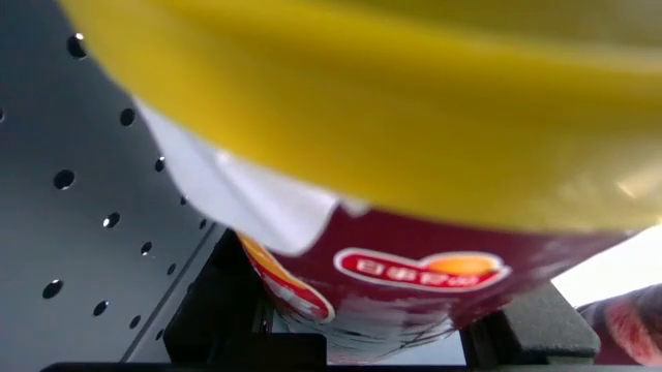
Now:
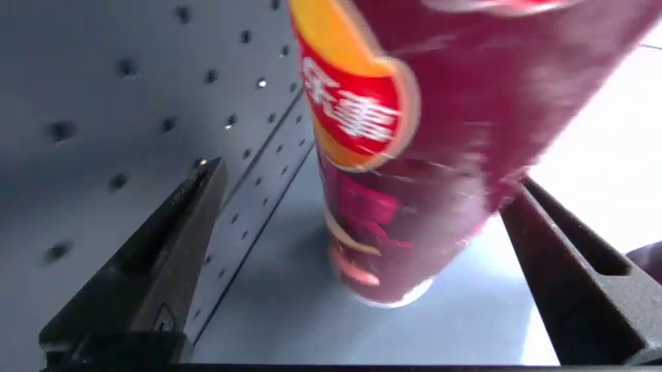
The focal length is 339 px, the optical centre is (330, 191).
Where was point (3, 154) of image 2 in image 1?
out of view
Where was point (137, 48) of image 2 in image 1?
[71, 159]
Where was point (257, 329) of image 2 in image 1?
out of view
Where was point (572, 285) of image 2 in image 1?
on the gripper
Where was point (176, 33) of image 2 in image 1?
[118, 134]
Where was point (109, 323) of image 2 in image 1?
on the gripper
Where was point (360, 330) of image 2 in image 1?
out of view
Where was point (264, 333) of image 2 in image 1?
out of view
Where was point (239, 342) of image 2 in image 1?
out of view
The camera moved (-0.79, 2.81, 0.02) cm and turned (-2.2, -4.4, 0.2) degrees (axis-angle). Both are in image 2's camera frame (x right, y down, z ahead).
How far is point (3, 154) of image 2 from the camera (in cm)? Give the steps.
Match in image 1: out of view, so can't triangulate
Depth by eye ≈ 7.2 cm
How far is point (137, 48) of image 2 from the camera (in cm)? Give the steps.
Match in image 1: (71, 159)
Lens distortion: small
Corrected for the turn = (71, 159) rotated by (2.2, 4.4, -0.2) degrees = (109, 149)
Shift in y = 149 - 48 = 101 px
Pixels from centre = 149 - 191 = -42 px
Depth = (focal length * move down - pixels from centre * move ahead) / shift = (339 * 2.81 - (-42) * 0.02) / 101 = (952.59 - (-0.84)) / 101 = 953.43 / 101 = 9.4 cm
